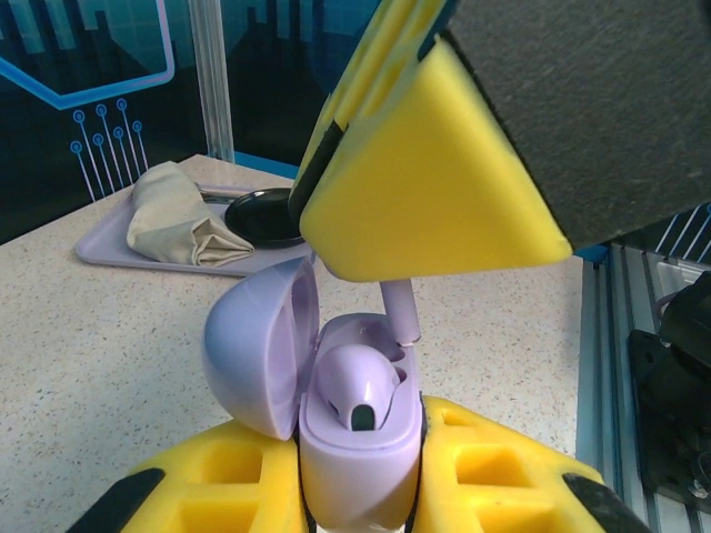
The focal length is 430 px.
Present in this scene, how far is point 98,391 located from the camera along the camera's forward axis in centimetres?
38.7

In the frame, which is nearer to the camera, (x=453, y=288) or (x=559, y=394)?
(x=559, y=394)

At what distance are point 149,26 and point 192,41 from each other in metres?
0.09

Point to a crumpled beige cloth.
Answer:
(177,222)

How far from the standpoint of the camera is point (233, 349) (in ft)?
0.21

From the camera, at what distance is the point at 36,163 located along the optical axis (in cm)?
57.4

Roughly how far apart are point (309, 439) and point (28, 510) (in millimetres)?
360

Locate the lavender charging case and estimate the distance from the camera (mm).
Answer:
(360,455), 61 mm

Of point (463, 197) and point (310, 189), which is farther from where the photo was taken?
point (310, 189)

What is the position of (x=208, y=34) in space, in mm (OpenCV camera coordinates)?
(-255, -400, 743)

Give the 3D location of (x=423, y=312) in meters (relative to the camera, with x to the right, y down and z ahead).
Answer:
(0.079, 0.054, 0.502)

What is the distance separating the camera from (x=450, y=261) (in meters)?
0.07

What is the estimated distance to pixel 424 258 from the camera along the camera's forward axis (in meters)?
0.07

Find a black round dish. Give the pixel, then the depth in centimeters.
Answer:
(261,218), 62.6 centimeters

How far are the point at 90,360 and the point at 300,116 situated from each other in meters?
0.54

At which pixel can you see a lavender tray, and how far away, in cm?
(106, 249), 55.9 cm

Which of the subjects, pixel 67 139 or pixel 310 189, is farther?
pixel 67 139

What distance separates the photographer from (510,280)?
564 mm

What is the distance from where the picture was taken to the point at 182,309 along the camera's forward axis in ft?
1.58

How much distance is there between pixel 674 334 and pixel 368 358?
0.39m

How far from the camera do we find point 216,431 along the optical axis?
7.0 centimetres
